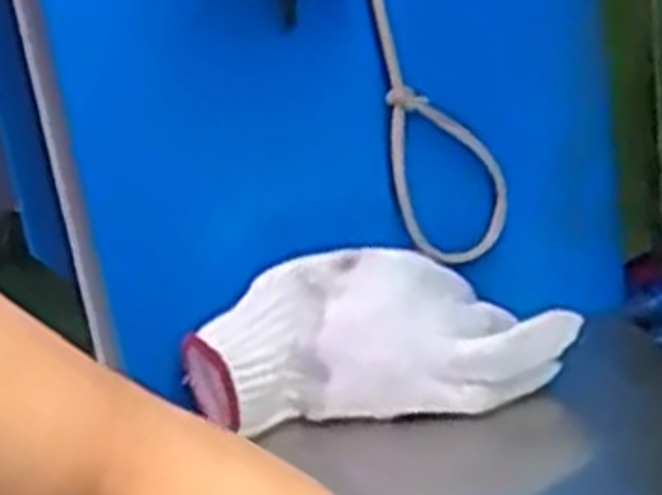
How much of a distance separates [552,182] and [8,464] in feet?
1.535

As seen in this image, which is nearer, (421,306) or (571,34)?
(421,306)

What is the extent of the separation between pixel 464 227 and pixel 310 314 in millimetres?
99

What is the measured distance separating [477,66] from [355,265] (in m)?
0.154

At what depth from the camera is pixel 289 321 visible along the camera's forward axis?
2.162 feet

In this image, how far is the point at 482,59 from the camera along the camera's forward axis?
735 mm

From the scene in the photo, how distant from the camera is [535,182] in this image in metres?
0.740

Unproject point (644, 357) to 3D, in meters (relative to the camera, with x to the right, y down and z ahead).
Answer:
(0.162, 0.056, 0.695)

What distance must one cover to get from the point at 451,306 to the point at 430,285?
0.050 ft

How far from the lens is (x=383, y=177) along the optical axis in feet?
2.248

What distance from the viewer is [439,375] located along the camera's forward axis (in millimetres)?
637

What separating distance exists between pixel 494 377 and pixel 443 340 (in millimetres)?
30

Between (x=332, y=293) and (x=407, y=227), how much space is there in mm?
67

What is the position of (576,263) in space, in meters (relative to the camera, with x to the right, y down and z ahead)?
(0.137, 0.009, 0.746)

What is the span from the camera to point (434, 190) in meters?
0.688

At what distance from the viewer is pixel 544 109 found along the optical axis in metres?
0.733

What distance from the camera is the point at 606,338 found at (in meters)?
0.718

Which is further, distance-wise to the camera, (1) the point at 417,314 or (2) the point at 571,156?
(2) the point at 571,156

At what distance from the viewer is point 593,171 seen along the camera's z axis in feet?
2.416

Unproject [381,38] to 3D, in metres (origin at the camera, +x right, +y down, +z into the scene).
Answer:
(0.025, -0.105, 0.655)
